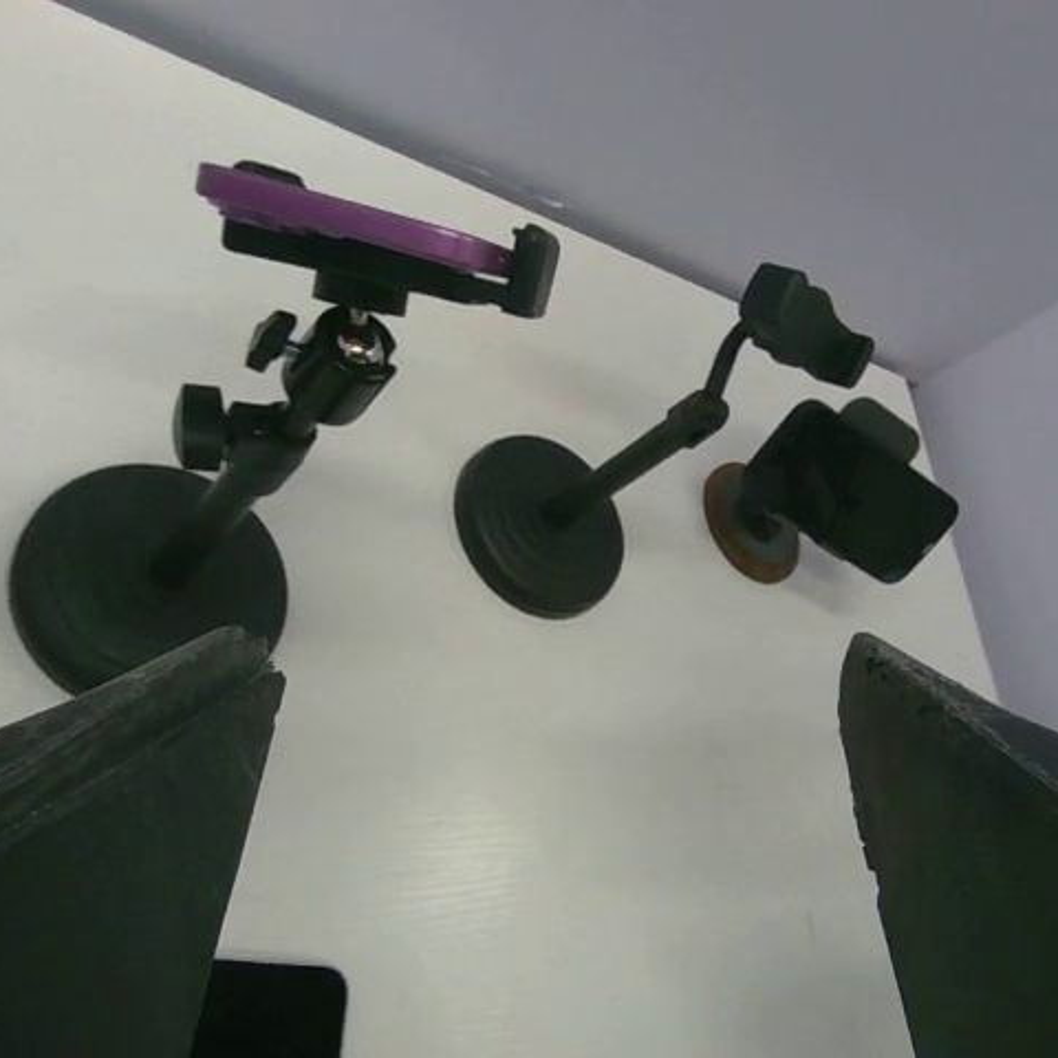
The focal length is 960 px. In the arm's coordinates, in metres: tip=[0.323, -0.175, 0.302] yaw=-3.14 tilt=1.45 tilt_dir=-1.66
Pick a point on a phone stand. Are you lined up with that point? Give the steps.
Phone stand: at (532, 501)
Spot straight below the gripper: (91, 902)
Offset right in the image ≈ 0.175 m
Offset up in the image ≈ 0.239 m
Image right, in the arm's axes = (cos(yaw), sin(yaw)) = (cos(-3.14), sin(-3.14)) = (-1.000, -0.002)
Image up, in the arm's axes = (-sin(yaw), cos(yaw)) = (0.002, -1.000)
Move = offset right × image right + offset up × image up = 0.175 × (-1.000, -0.002) + 0.239 × (0.002, -1.000) = (-0.175, -0.239) m
Goal = tip + move = (0.323, -0.175) + (-0.175, -0.239) = (0.148, -0.414) m
Length of the move = √((-0.175)² + (-0.239)²) = 0.296 m
Lined up (within 0.02 m)? 0.296 ≥ 0.02, so no
